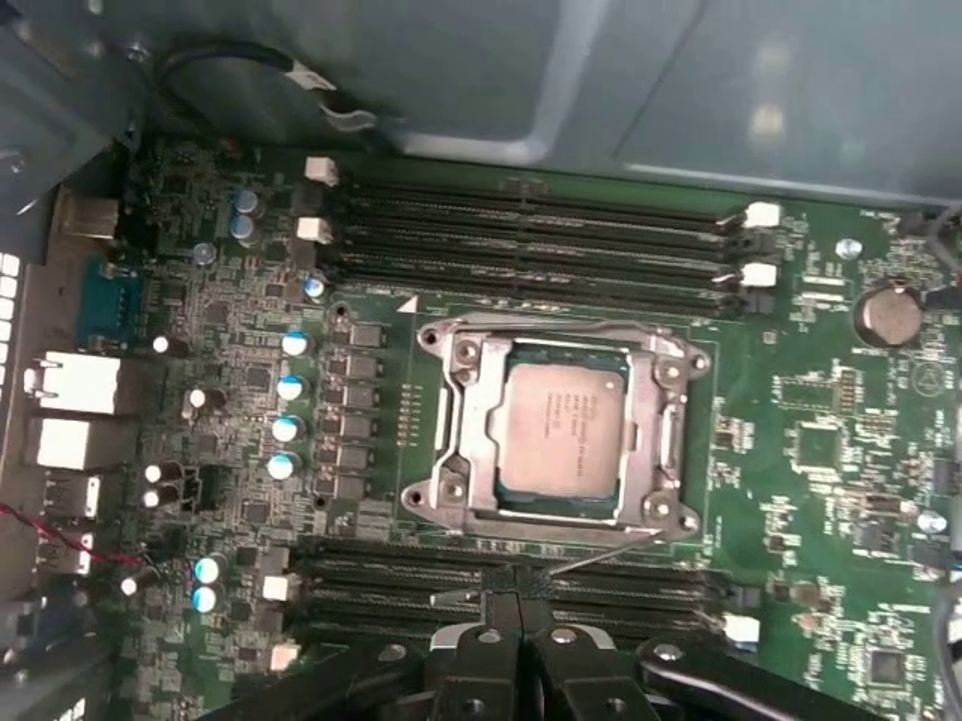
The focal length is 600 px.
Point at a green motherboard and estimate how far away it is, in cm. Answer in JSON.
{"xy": [819, 431], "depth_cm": 21.4}
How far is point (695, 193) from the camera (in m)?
0.217
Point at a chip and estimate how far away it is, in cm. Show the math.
Pixel: (559, 421)
Edges: (553, 496), (562, 366)
Size in the image = √((562 - 553)² + (496 - 366)²) = 130 px
Physical size ≈ 4.4 cm
Depth = focal length · physical size / size in the image = 600 · 4.4 / 130 = 20.3 cm
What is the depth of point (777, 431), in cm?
21.4
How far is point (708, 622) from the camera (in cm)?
20.0
